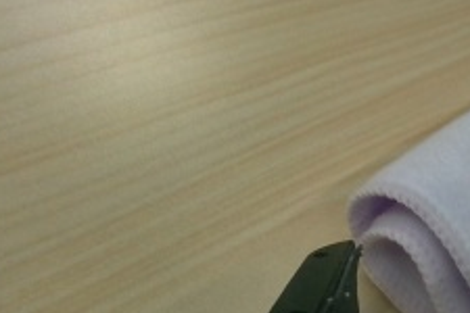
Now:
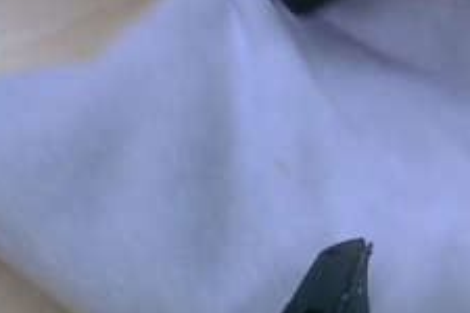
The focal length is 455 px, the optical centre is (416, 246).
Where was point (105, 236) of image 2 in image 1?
out of view
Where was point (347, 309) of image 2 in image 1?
on the gripper
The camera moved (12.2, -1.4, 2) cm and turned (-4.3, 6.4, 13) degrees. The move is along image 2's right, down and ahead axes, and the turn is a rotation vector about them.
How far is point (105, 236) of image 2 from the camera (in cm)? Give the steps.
Same point in image 1: out of view, so can't triangulate
Depth ≈ 11.5 cm
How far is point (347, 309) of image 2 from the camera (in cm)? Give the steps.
Same point in image 1: it moves with the camera, so can't triangulate
Depth ≈ 8.0 cm
